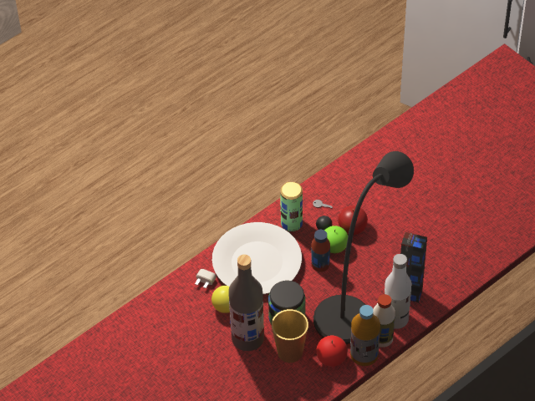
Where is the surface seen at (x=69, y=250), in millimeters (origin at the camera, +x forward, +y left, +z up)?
(4973, 586, -147)

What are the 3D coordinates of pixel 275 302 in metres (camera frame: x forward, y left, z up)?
(3.814, -0.018, -0.233)

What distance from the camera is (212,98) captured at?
534.0 cm

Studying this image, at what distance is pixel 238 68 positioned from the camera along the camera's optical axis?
17.773 ft

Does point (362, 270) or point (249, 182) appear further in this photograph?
point (249, 182)

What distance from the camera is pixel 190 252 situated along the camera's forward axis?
195.23 inches

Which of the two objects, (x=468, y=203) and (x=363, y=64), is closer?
(x=468, y=203)

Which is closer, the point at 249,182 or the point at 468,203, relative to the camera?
the point at 468,203

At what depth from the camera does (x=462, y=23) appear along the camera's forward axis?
4.901 metres

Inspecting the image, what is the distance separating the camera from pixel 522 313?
480.1cm

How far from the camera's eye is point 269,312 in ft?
12.683

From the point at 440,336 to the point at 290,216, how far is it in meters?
0.927

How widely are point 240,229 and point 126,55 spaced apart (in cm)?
156.3

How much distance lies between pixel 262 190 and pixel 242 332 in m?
1.344

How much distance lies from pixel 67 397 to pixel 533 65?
5.006 ft

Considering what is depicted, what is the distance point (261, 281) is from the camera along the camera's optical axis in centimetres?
397.0

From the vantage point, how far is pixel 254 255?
4.019m

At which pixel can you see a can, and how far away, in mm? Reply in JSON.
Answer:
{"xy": [291, 206], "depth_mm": 3985}
